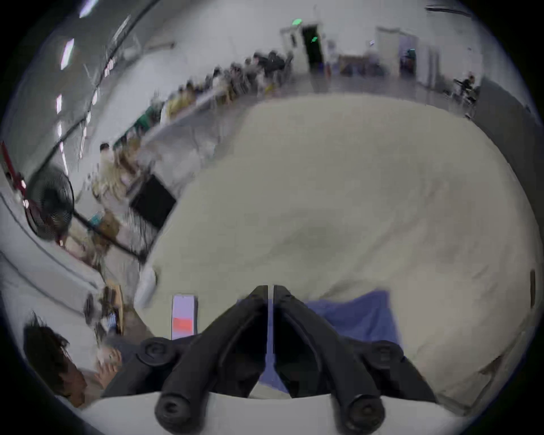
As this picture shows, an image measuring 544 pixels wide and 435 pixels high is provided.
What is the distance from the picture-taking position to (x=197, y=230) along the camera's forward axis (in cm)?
49.0

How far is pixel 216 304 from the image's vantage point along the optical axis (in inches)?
12.83

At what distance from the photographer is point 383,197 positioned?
0.351 meters

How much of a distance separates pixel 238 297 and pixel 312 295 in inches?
6.31

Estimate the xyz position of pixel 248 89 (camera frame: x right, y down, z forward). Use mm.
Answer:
(-731, -4005, 3950)

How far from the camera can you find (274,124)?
2.692ft

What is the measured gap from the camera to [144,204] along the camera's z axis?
3.596ft

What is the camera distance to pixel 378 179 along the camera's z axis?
1.274ft

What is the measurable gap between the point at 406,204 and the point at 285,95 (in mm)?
4364

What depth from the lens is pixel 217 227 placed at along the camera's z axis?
1.534 feet

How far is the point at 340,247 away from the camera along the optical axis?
1.057 feet

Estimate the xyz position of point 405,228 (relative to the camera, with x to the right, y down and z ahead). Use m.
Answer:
(0.307, 0.024, 0.288)

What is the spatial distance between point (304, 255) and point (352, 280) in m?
0.117

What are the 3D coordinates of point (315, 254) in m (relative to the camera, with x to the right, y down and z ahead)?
(0.093, 0.078, 0.331)

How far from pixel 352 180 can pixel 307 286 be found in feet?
1.029

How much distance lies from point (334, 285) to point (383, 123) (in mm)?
755

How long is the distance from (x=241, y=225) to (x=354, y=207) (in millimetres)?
301

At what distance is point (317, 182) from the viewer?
44.9 centimetres

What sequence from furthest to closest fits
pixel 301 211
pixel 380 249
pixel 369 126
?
pixel 369 126 > pixel 301 211 > pixel 380 249

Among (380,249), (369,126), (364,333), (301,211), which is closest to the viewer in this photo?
(364,333)

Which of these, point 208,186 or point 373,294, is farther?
point 208,186

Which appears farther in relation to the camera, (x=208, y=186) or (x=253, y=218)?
(x=208, y=186)

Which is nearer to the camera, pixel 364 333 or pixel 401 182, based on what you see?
pixel 364 333
